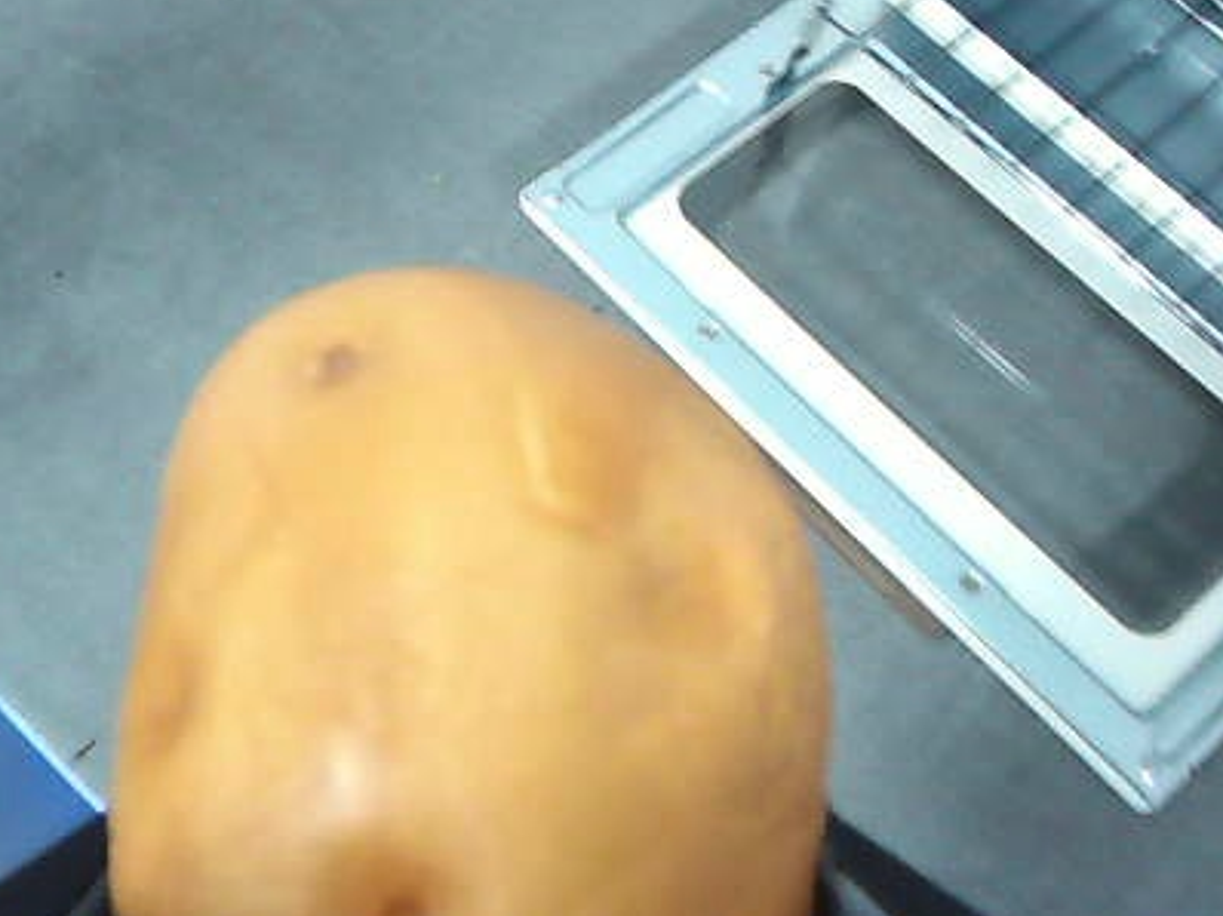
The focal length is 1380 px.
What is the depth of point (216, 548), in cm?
10.0
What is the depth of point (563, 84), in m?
0.560
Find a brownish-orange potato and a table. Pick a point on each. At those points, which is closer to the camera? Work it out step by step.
Brownish-orange potato: pixel (465, 720), depth ≈ 8.7 cm
Table: pixel (99, 198), depth ≈ 54.6 cm
Depths: 8.7 < 54.6
Answer: brownish-orange potato
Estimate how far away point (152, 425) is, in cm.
51.6
